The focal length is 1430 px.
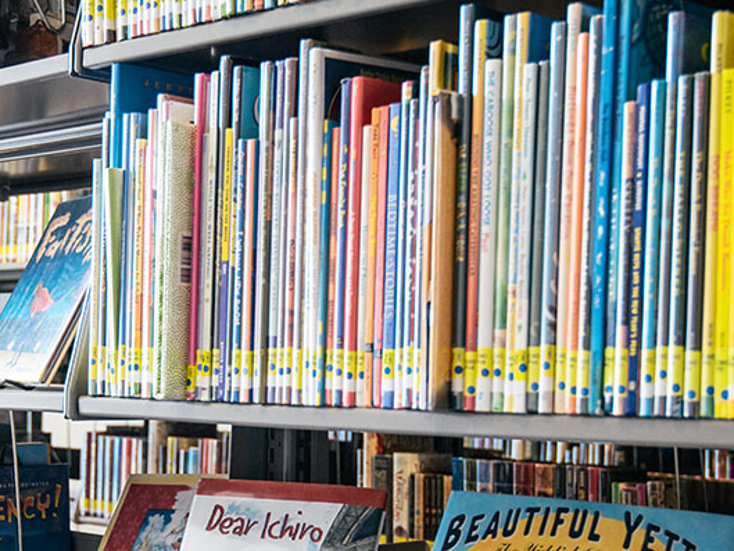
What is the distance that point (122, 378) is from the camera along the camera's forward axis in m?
1.30

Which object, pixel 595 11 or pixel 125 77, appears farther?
pixel 125 77

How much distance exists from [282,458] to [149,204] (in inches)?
13.1

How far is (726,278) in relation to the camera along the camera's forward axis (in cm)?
94

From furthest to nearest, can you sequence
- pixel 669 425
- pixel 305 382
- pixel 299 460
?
pixel 299 460, pixel 305 382, pixel 669 425

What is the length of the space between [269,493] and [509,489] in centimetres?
73

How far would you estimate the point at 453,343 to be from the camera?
1.08 metres

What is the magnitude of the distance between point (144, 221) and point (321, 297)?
0.21 metres

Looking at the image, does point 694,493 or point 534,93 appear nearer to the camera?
point 534,93

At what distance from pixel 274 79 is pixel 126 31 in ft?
0.65

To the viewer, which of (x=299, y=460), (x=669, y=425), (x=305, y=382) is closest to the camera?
(x=669, y=425)

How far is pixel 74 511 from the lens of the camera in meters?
4.71

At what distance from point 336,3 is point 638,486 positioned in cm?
66

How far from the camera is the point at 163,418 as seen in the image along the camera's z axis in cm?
128

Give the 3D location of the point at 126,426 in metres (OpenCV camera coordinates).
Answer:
(-0.81, 0.51, 4.79)

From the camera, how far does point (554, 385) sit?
102cm

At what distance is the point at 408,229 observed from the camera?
1.09m

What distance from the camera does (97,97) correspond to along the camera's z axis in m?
1.57

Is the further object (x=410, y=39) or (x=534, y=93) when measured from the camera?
(x=410, y=39)

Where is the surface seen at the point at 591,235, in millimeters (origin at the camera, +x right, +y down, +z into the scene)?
(151, -27, 1001)

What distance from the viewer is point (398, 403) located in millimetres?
1100

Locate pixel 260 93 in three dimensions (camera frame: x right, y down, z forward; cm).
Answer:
(-9, -16, 122)

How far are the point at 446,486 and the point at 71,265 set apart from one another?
169 centimetres
